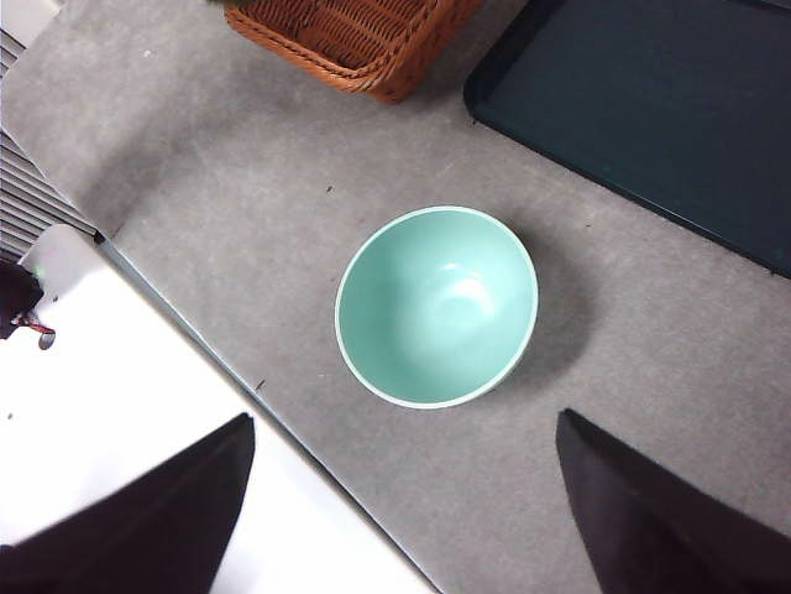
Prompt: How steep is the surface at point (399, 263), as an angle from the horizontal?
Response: About 66°

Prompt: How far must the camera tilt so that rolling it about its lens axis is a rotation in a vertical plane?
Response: About 62°

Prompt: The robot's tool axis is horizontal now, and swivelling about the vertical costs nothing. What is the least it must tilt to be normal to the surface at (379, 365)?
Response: About 25°

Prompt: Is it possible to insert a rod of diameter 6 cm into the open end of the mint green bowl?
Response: Yes

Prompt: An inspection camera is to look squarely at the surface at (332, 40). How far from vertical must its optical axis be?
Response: About 1°

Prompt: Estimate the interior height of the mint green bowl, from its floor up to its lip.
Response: About 5 cm

